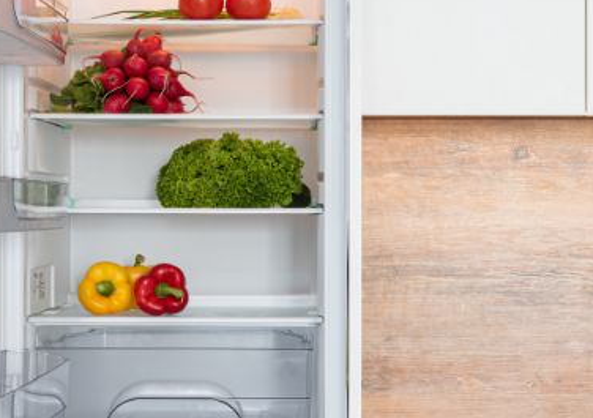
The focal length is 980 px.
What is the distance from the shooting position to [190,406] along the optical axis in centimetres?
195

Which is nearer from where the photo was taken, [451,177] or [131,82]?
[131,82]

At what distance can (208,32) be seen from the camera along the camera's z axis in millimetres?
1940

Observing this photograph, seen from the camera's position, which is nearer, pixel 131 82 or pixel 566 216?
pixel 131 82

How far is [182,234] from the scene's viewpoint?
2.12 metres

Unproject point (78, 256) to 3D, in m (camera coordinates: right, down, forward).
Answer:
(-0.47, 0.10, 2.13)

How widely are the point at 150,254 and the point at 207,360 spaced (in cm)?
28

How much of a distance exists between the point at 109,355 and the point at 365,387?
573 millimetres

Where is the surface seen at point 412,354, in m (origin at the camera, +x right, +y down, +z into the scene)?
(0.26, 0.32, 2.19)

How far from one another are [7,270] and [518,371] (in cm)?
113

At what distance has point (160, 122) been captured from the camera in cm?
201

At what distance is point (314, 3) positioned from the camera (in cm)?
204

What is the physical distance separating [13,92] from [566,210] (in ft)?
3.95

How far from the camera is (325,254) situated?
177 centimetres

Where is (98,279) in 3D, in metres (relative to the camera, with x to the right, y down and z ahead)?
(-0.39, 0.14, 1.93)

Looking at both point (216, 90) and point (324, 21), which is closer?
point (324, 21)

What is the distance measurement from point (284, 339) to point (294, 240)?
23cm

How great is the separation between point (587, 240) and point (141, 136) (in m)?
1.01

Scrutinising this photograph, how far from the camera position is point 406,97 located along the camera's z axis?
6.02ft

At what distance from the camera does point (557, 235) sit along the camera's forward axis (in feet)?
7.18

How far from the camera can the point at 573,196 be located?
2.18 m
